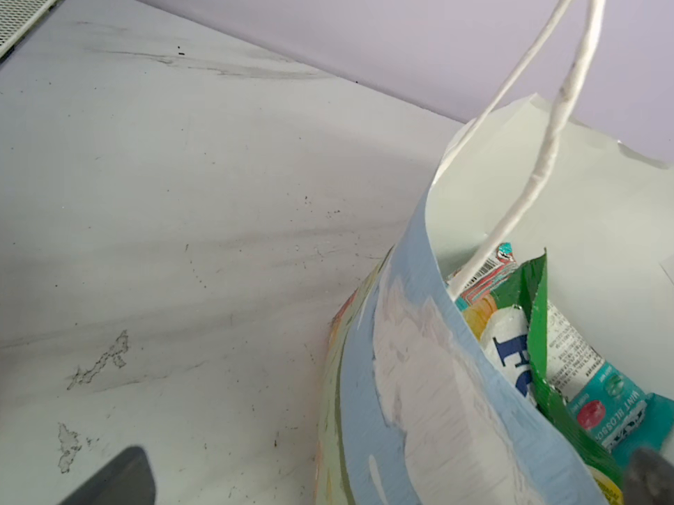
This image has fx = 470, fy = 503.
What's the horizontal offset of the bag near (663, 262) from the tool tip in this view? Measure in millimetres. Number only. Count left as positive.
-167
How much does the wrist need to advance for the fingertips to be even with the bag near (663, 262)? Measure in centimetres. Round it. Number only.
18
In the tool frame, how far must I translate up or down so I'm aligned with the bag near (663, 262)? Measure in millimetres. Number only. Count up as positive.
-72
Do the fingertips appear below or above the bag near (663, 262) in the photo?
below
